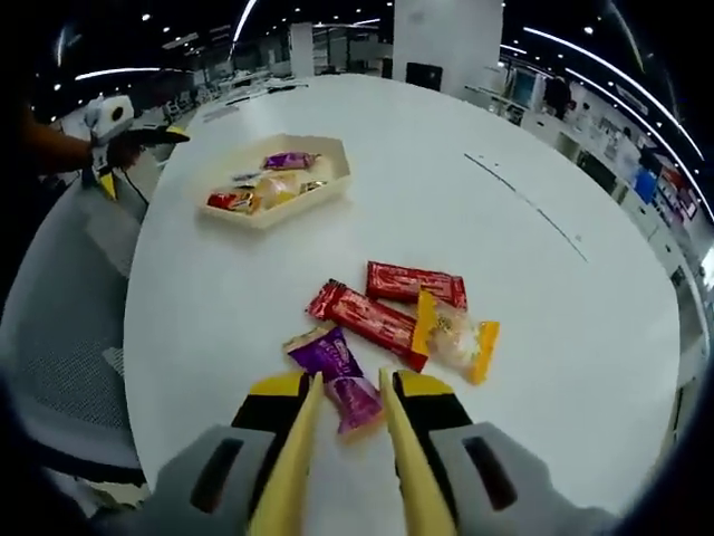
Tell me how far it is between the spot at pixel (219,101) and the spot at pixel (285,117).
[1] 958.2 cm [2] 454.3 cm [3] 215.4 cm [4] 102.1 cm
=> 4
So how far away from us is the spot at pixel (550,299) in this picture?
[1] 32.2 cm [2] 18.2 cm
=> 2
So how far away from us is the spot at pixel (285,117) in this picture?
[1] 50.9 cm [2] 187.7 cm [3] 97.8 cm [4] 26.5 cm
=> 1
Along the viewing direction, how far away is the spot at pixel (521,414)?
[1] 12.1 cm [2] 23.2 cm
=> 1
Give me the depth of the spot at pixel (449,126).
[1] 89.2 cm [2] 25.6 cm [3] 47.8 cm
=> 3
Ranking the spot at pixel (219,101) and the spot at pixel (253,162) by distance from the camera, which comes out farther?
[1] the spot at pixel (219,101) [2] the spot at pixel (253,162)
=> 1
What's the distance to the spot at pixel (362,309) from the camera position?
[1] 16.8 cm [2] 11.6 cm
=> 1
